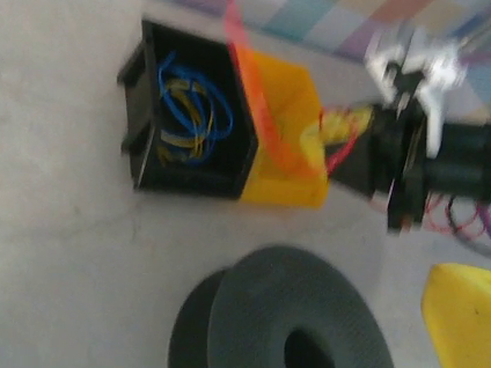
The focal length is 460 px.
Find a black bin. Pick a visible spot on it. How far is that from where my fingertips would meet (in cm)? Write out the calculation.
Where the fingertips would meet: at (195, 289), depth ≈ 9.3 cm
Black bin: at (222, 174), depth ≈ 49.4 cm
Ahead = object depth - fingertip depth = 49.4 - 9.3 = 40.1 cm
Right of the fingertips ≈ 3.3 cm
Down from the fingertips ≈ 2.7 cm
Straight-line distance = √(ahead² + right² + down²) = √(40.1² + 3.3² + 2.7²) = 40.3 cm
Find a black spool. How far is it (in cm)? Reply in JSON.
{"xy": [276, 323], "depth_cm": 37.5}
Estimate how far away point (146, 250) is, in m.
0.43
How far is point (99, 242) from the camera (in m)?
0.41
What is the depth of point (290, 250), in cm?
42.6
